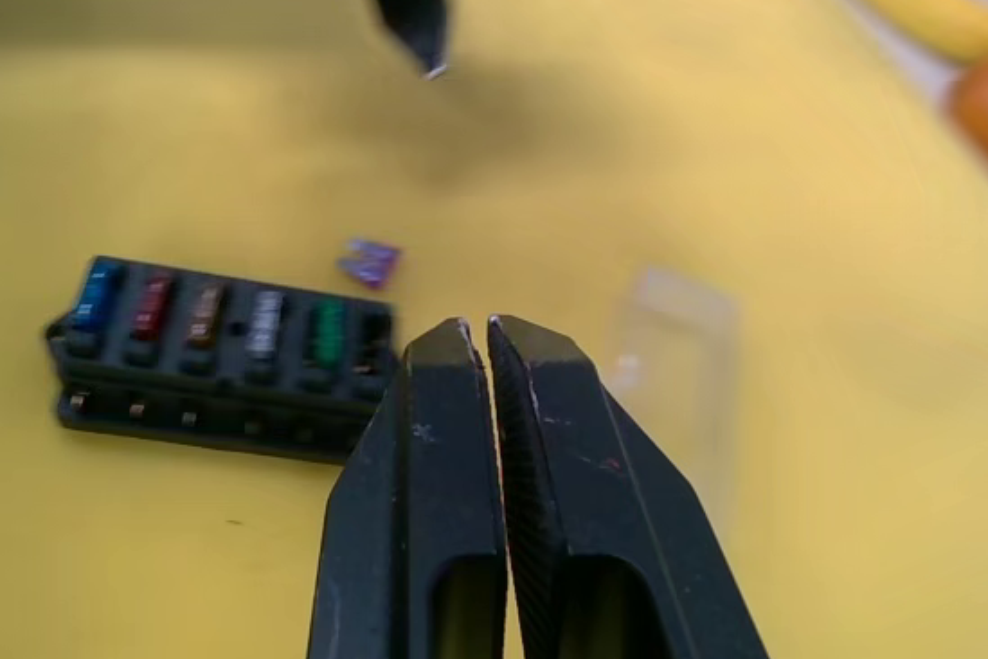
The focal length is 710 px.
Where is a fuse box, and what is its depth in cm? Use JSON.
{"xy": [168, 353], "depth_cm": 17.9}
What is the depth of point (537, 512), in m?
0.064
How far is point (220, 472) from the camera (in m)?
0.190
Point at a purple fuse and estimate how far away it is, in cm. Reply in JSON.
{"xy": [371, 260], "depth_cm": 23.5}
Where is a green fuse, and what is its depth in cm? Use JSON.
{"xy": [332, 310], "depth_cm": 19.2}
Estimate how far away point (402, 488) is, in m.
0.065
